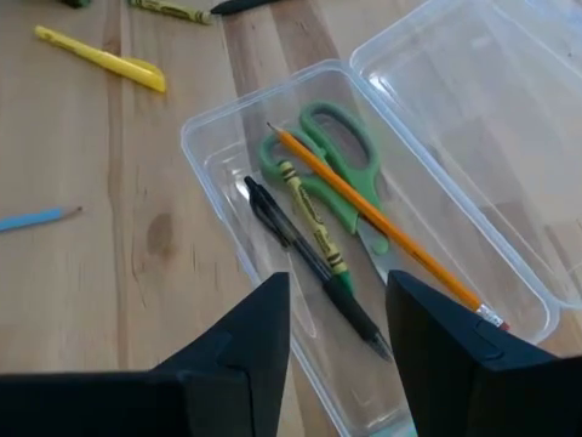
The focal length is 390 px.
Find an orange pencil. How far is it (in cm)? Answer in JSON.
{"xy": [377, 219], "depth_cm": 24.4}
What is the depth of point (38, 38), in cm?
33.8
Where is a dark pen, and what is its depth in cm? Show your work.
Location: (266, 210)
Endpoints: (245, 182), (391, 361)
Size in pixels = √((391 - 245)² + (361 - 182)²) = 231 px
Actual size ≈ 14.4 cm
Distance = focal length · actual size / size in pixels = 390 · 14.4 / 231 = 24.3 cm
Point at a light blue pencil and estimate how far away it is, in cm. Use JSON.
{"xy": [34, 219], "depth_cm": 25.8}
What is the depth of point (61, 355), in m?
0.222
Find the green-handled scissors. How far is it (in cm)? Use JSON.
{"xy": [318, 140], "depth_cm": 27.5}
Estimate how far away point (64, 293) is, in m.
0.238
